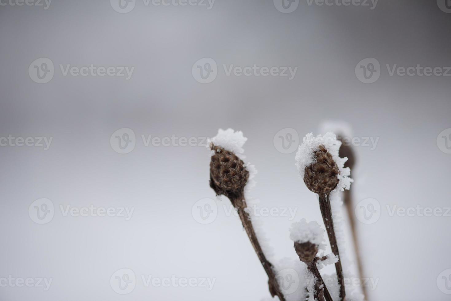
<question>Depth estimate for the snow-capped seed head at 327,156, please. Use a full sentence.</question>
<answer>The depth of the snow-capped seed head at 327,156 is 9.2cm.</answer>
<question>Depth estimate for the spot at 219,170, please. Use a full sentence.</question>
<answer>The depth of the spot at 219,170 is 10.0cm.</answer>
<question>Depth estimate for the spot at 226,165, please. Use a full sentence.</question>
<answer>The depth of the spot at 226,165 is 9.9cm.</answer>
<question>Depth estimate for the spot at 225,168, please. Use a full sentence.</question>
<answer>The depth of the spot at 225,168 is 9.9cm.</answer>
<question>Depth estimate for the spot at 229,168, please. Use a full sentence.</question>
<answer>The depth of the spot at 229,168 is 9.9cm.</answer>
